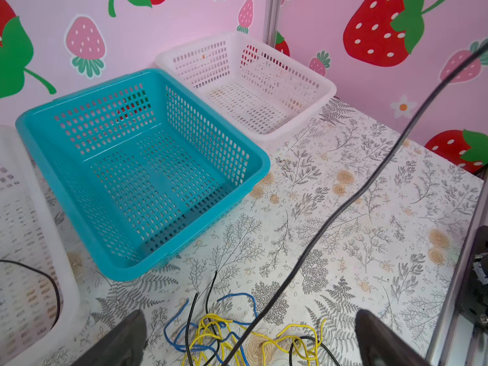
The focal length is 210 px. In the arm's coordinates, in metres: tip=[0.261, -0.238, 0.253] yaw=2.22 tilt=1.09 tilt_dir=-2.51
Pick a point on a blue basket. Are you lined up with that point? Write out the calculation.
Blue basket: pixel (148, 165)
Where the gripper would land if lowered vertically: (242, 350)
Error right in the picture ≈ -0.202 m
Error up in the picture ≈ 0.298 m
Picture right, in the arm's axes = (cos(yaw), sin(yaw)) = (cos(2.22), sin(2.22)) = (-0.605, 0.797)
Picture up, in the arm's axes = (-sin(yaw), cos(yaw)) = (-0.797, -0.605)
Move = error right * picture right + error up * picture up = -0.202 * (-0.605, 0.797) + 0.298 * (-0.797, -0.605) = (-0.115, -0.341) m
New position = tip + move = (0.261, -0.238) + (-0.115, -0.341) = (0.146, -0.579) m
Length of the move = sqrt((-0.115)^2 + (-0.341)^2) = 0.360 m
Lined up (within 0.02 m)? 0.360 >= 0.02, so no
